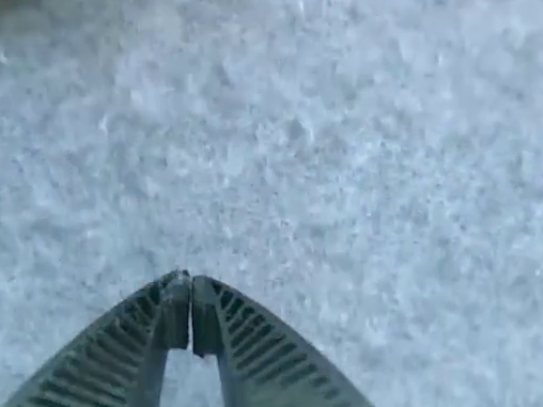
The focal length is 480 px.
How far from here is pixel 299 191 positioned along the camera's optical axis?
14.5cm

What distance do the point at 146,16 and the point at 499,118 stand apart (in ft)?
0.375

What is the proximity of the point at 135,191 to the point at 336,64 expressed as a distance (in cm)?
7.4

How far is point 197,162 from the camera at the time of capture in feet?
0.486

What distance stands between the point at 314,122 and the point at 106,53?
0.234 ft

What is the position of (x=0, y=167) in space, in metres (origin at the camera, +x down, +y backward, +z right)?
(-0.012, -0.151, -0.086)

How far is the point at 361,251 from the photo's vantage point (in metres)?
0.142

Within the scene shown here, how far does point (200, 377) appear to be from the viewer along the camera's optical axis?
0.137 metres

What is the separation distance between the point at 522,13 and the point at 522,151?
0.142 feet

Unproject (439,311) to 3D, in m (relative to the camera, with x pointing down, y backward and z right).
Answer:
(0.030, -0.138, 0.047)

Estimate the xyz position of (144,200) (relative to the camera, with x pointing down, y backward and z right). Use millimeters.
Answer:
(-1, -147, -39)

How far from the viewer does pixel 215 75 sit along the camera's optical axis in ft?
0.498

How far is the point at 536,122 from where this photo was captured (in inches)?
5.68

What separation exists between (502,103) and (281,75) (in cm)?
6.6

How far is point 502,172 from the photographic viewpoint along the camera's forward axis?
0.468ft

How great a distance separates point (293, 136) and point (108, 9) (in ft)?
0.245

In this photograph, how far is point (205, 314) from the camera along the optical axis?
0.111 meters

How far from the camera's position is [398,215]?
0.143 m
